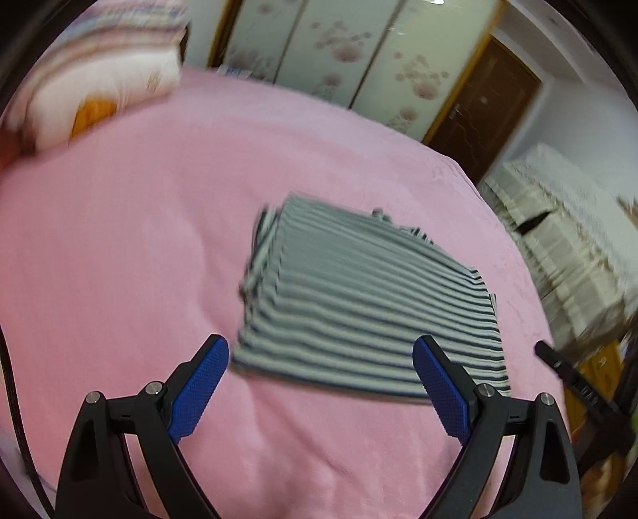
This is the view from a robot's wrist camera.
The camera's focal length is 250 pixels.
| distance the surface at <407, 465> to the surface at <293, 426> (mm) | 139 |
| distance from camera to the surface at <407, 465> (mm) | 192 |
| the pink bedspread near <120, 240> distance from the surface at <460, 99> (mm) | 3068 |
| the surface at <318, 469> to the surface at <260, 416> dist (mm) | 77 |
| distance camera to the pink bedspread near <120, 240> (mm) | 251 |
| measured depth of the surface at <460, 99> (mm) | 1865 |
